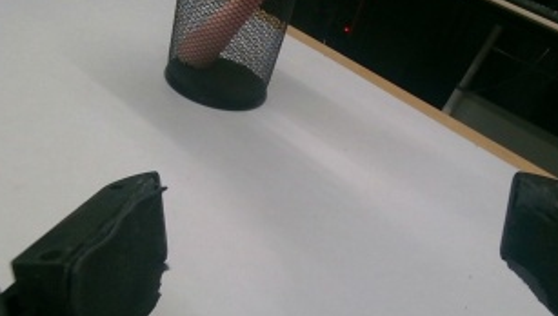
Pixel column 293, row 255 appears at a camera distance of 20.5 cm.
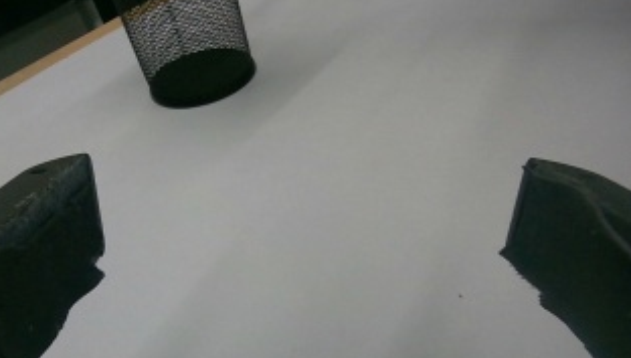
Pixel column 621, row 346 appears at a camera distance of 7.0 cm.
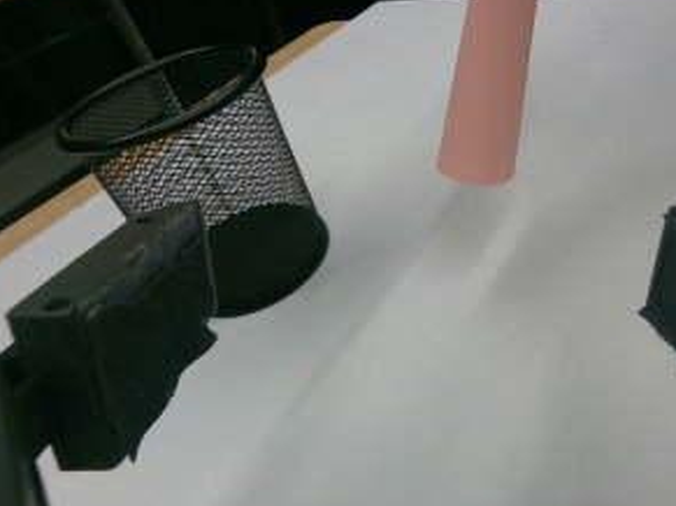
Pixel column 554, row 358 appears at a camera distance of 17.8 cm.
